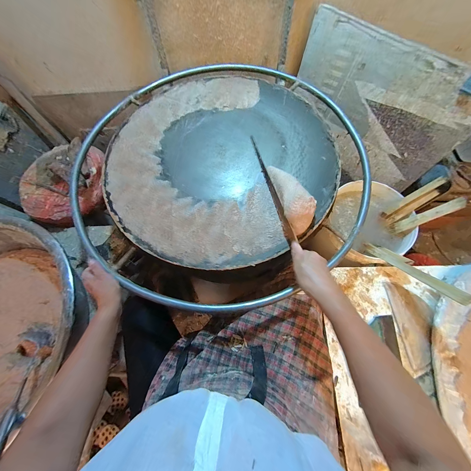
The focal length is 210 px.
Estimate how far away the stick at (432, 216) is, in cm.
64.4
